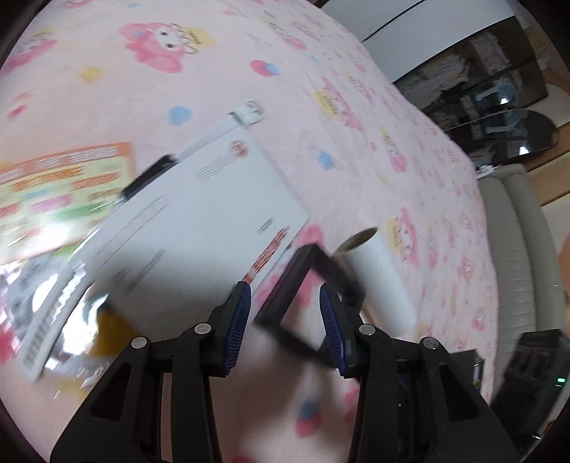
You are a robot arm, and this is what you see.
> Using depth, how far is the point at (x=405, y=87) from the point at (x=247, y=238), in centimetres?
Estimated: 181.1 centimetres.
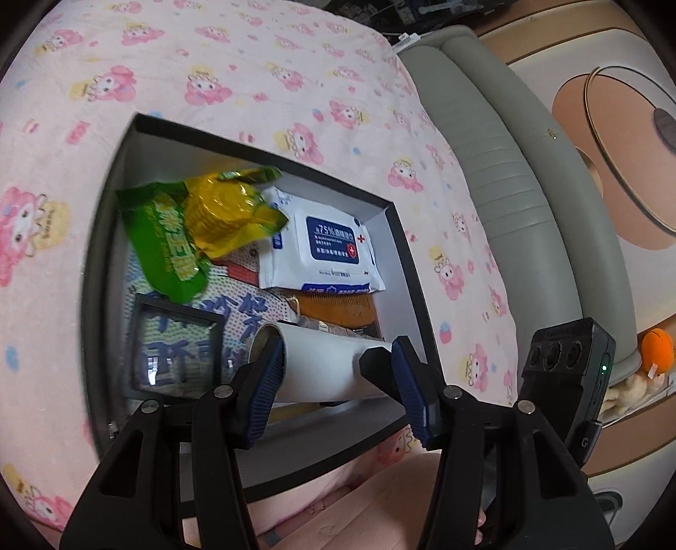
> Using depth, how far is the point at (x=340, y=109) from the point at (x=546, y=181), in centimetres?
Estimated: 65.9 centimetres.
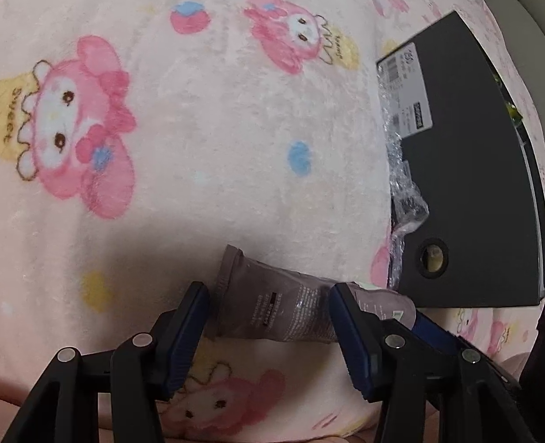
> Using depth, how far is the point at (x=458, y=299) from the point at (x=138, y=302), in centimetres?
Estimated: 17.0 centimetres.
